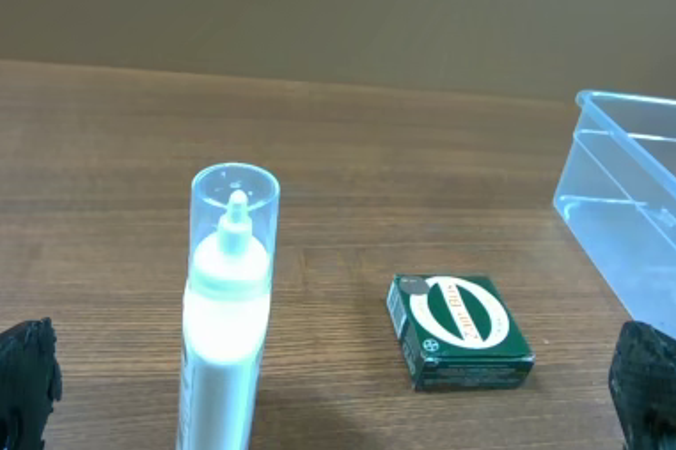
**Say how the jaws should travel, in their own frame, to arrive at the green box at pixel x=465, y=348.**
right: 67 mm, then down: 154 mm, then forward: 152 mm

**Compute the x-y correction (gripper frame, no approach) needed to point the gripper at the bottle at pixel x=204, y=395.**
left: 44 mm, then down: 86 mm

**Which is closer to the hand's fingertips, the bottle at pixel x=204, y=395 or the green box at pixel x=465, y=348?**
bottle

